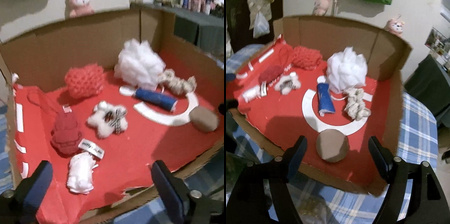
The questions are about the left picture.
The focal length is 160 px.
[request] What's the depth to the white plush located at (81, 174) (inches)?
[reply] It's 6.9 inches away.
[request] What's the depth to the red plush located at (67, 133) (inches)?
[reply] It's 8.0 inches away.
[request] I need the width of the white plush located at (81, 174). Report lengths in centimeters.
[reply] I'd estimate 2.9 centimeters.
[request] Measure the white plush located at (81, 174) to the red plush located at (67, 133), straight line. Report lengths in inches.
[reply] Looks like 2.3 inches.
